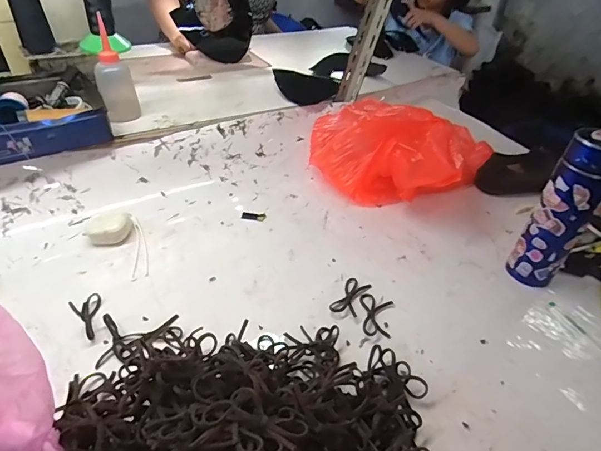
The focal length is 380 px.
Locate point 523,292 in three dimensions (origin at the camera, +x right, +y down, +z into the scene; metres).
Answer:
(0.319, 0.096, 0.547)

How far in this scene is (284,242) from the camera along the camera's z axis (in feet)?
2.015

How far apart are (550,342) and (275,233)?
40.6cm

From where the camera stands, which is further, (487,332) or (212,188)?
(212,188)

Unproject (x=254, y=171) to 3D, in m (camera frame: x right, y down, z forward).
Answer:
(-0.089, -0.105, 0.746)

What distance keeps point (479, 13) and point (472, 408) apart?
2622mm

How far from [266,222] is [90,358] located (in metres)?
0.317

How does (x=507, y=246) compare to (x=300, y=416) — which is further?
(x=507, y=246)

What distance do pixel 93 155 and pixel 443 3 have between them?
40.41 inches

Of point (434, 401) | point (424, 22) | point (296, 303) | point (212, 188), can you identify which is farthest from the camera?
point (424, 22)

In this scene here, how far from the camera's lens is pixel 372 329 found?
0.478m

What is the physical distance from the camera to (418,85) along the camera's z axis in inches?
37.44

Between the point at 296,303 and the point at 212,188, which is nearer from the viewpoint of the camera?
the point at 296,303

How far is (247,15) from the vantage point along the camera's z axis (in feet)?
3.061

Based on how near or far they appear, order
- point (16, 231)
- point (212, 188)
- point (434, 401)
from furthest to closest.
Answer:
point (212, 188) → point (16, 231) → point (434, 401)

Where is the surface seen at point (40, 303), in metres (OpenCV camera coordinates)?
(-0.330, 0.099, 0.486)

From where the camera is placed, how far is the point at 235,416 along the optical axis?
329 millimetres

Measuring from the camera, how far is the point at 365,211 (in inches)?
26.83

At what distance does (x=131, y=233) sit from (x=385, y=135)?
44.4 cm

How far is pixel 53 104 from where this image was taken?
670 millimetres

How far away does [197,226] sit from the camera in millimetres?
627

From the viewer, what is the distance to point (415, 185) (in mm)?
633

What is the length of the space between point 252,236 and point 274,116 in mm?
292
